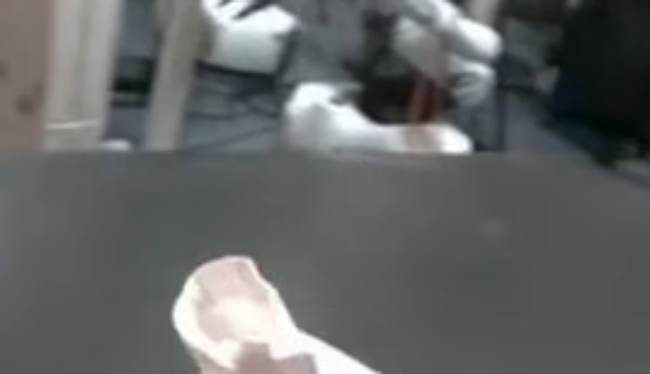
depth of the spot at column 246, row 195: 2 ft
farther-by the spot at column 571, row 57 vs the spot at column 597, row 256: 9 ft
extra camera distance the spot at column 566, row 132 compared to the spot at column 464, row 18: 5 ft
the spot at column 343, row 66 depth estimate: 12 ft
